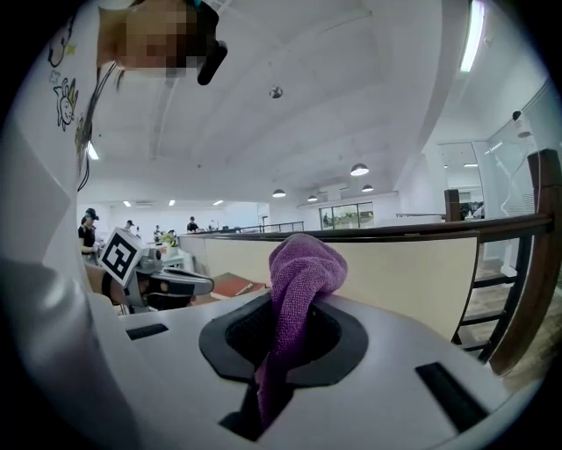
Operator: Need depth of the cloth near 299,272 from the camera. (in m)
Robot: 0.088
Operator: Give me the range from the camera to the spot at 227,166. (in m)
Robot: 4.205
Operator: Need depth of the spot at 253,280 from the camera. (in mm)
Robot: 750
